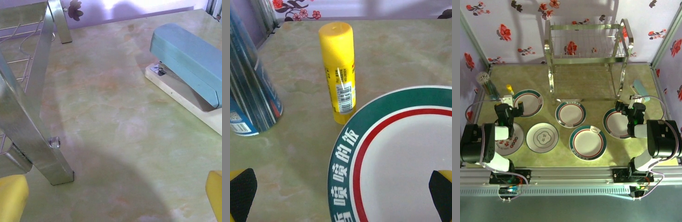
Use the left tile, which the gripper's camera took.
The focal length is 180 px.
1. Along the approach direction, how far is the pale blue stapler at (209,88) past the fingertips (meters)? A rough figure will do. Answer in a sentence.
In the pointing direction, the distance still to close between the jaws and the pale blue stapler at (209,88) is 0.09 meters.
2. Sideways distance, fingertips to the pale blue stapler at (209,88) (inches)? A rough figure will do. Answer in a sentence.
For the fingers to line up with the pale blue stapler at (209,88), the hand should shift 3 inches right.
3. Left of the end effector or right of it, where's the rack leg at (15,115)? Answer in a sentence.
Relative to the gripper, the rack leg at (15,115) is on the left.
